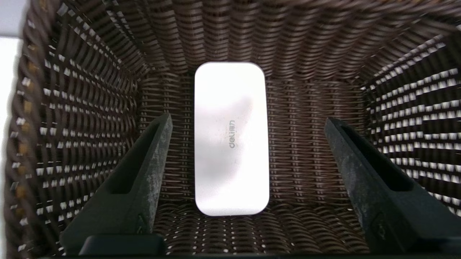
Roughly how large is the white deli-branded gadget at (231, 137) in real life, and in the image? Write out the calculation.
Physical size ≈ 13.2 cm
Edge pixels: (231, 62), (232, 215)
Size in the image = sqrt((232 - 231)^2 + (215 - 62)^2) = 153 px
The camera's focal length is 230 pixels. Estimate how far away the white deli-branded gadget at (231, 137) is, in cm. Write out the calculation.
Depth = focal length * physical size / size in the image = 230 * 13.2 / 153 = 19.8 cm
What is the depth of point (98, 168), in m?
0.18
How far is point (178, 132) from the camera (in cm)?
22.7
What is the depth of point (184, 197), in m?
0.22
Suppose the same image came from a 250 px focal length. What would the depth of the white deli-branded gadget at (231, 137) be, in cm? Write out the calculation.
Depth = focal length * physical size / size in the image = 250 * 13.2 / 153 = 21.6 cm
